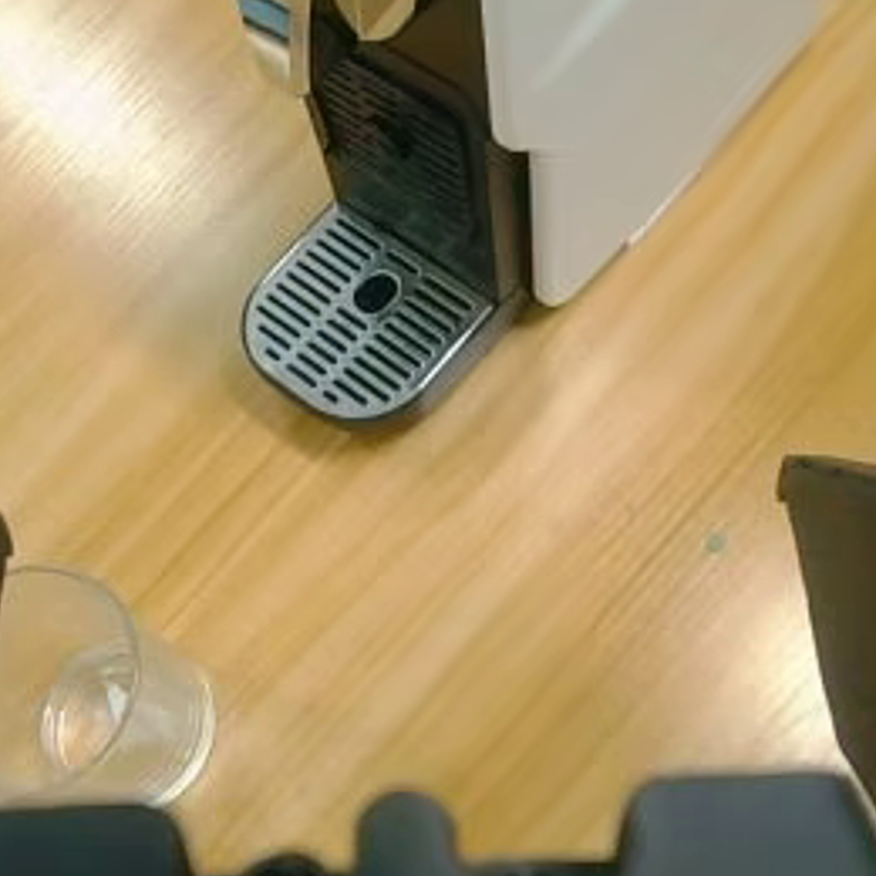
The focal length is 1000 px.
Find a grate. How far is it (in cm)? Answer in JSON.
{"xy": [358, 321], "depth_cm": 38.3}
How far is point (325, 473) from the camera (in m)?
0.394
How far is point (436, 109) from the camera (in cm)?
30.1
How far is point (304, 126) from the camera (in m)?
0.449
